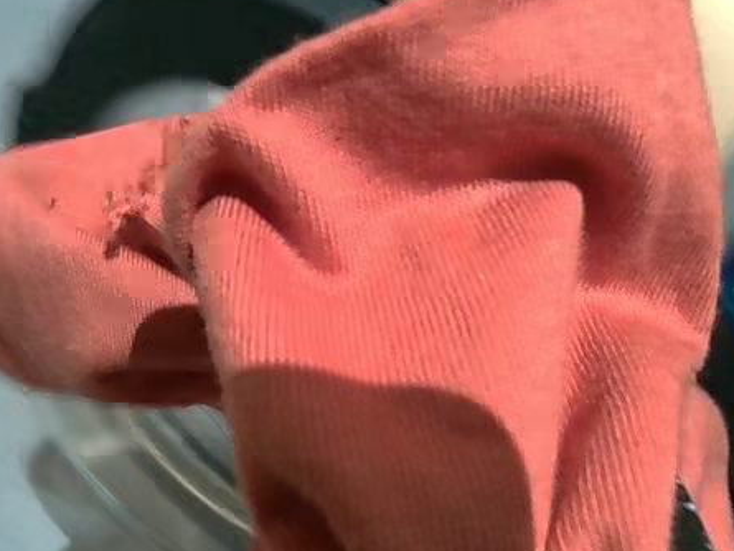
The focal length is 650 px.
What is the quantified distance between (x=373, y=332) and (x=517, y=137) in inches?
1.11

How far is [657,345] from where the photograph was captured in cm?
7.7

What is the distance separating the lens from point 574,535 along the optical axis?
0.068m

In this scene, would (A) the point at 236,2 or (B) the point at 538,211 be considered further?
(A) the point at 236,2

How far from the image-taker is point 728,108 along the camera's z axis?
26.0 cm

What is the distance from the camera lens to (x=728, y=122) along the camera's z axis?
26.0 cm

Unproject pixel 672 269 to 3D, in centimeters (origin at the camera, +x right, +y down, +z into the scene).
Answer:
(3.8, -0.1, 7.9)

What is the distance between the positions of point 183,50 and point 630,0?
25.6 centimetres

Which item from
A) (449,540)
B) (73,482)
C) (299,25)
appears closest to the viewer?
(449,540)

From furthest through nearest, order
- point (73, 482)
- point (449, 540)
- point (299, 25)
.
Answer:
point (73, 482) > point (299, 25) > point (449, 540)

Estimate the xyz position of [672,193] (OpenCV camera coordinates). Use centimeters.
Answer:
(3.6, -1.0, 7.5)

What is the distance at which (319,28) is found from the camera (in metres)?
0.249

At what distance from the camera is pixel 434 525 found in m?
0.065

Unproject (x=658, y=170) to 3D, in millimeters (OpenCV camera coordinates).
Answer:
(34, -12, 74)

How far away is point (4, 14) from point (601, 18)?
127.9 centimetres

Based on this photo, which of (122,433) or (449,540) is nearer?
(449,540)

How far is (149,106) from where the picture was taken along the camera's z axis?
0.324 m

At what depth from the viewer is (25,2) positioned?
1140 millimetres

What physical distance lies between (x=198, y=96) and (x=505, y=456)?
0.269m

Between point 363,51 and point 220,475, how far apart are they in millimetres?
295

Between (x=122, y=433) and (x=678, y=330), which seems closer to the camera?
(x=678, y=330)

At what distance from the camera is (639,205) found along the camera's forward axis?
76 millimetres
